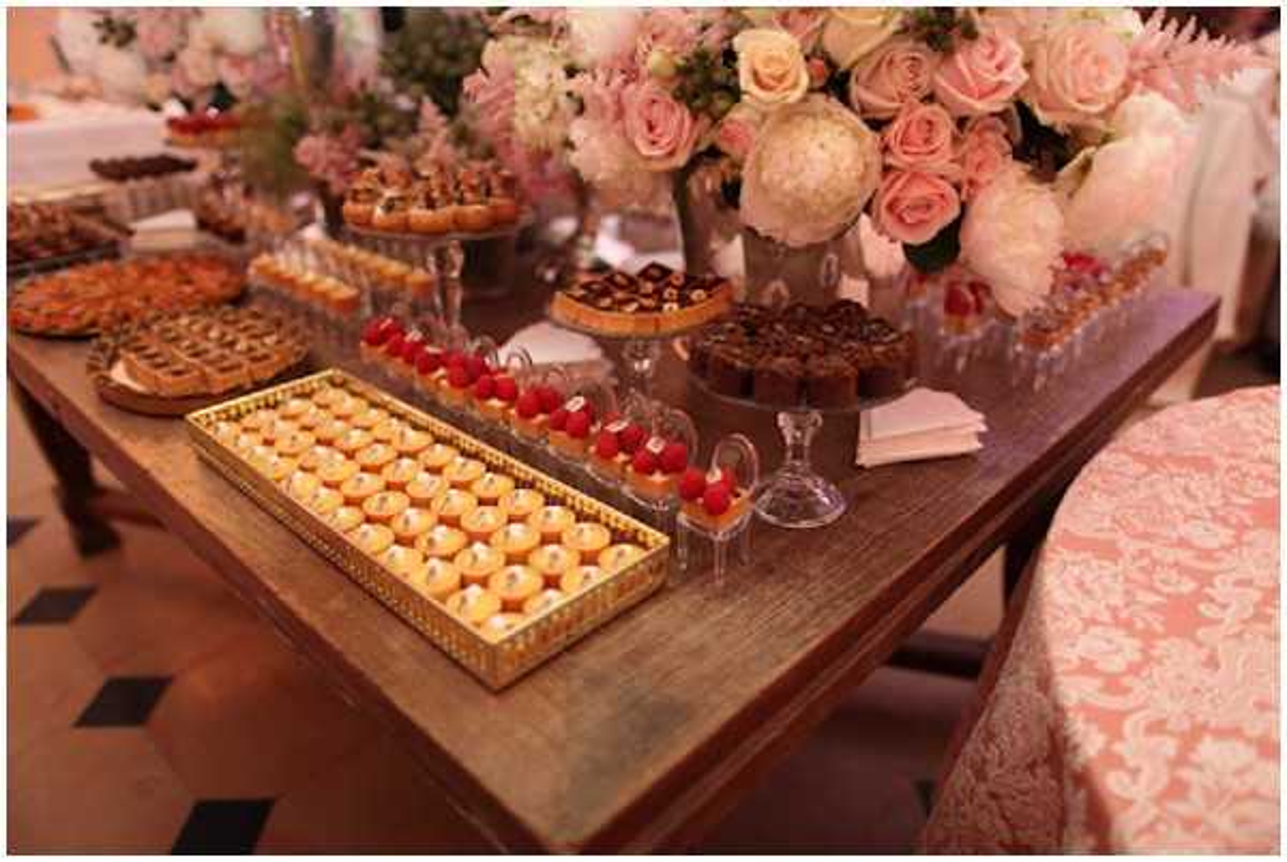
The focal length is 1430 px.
Q: distance from camera to the surface at (307,573)?
A: 2.3 feet
B: 4.1 feet
A: B
Q: Estimate how far from the lens the surface at (929,442) is.
A: 4.7 feet
B: 2.2 feet
C: 3.2 feet
A: A
Q: From where the camera is, is the folded napkin at (919,429) the more distant one compared to the gold-rimmed tray at (402,592)?
A: No
B: Yes
A: B
Q: Estimate depth: the wooden table leg at (69,479).
A: 8.0 feet
B: 23.9 feet
C: 41.4 feet
D: 13.8 feet
A: A
Q: The surface at (408,676) is how far from the camera?
A: 3.7 feet
B: 2.5 feet
A: A
Q: Q: distance between the folded napkin at (919,429) and the wooden table leg at (69,479)?
A: 5.3 feet
B: 3.5 feet
A: A
Q: Need depth of the surface at (618,532) from the camera.
A: 8.6 feet
B: 4.1 feet
C: 18.0 feet
A: B
